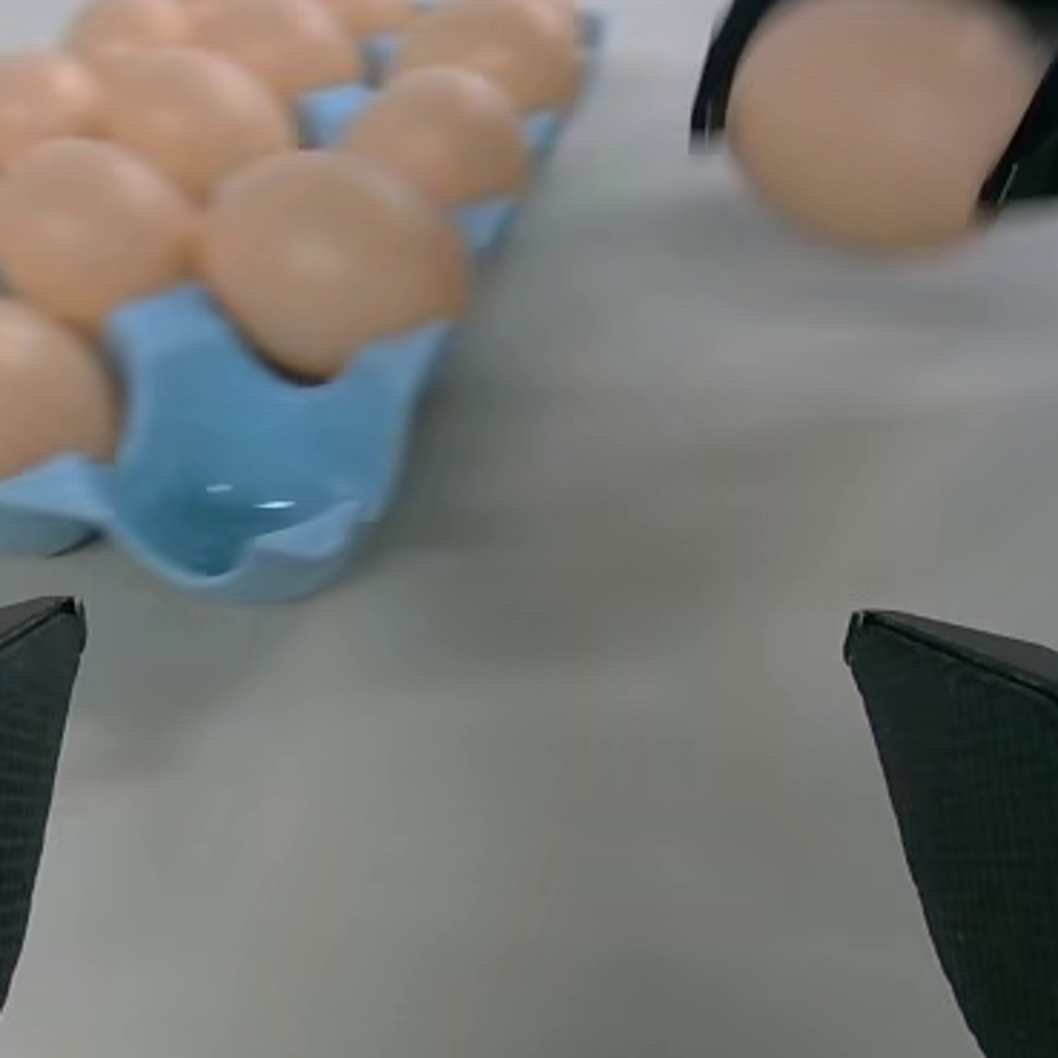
### Ignore everything else; how wide is the egg @ (x=328, y=253)? In cm, please.
Somewhere near 3.7 cm.

